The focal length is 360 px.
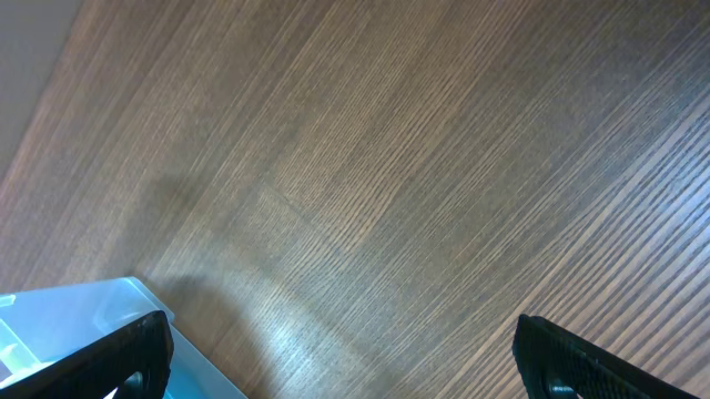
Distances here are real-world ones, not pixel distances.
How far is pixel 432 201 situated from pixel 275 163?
13.7cm

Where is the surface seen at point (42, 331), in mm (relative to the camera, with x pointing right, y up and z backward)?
(-210, -91, -243)

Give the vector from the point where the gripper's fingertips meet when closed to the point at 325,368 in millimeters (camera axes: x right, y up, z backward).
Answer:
(-22, -109, -208)

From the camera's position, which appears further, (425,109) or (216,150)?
(216,150)

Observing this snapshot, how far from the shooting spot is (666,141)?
232 millimetres

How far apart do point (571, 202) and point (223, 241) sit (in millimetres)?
285

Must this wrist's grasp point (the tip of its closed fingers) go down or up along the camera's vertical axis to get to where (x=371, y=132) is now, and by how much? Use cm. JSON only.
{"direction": "up", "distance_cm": 8.7}

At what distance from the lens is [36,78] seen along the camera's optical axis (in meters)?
0.399

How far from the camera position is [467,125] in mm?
267

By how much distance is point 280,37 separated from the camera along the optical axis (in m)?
0.311

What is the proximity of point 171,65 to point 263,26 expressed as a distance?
0.341ft

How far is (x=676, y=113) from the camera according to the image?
0.230 meters

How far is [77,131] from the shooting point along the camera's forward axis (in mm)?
383

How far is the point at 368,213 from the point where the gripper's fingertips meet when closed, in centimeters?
19.7

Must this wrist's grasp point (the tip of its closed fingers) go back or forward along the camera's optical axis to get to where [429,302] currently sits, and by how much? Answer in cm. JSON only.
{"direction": "forward", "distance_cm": 18.2}

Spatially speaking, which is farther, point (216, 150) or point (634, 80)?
point (216, 150)

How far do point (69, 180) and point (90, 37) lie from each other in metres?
0.154

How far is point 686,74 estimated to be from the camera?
229 mm

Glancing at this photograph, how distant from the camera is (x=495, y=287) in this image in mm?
263

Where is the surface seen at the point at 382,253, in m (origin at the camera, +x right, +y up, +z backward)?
(0.024, -0.044, -0.287)

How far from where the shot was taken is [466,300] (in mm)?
269

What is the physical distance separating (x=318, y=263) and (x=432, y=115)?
0.150 m

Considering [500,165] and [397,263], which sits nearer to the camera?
[500,165]

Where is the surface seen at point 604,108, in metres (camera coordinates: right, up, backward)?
(0.171, 0.061, -0.242)

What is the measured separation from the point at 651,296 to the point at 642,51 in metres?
0.162
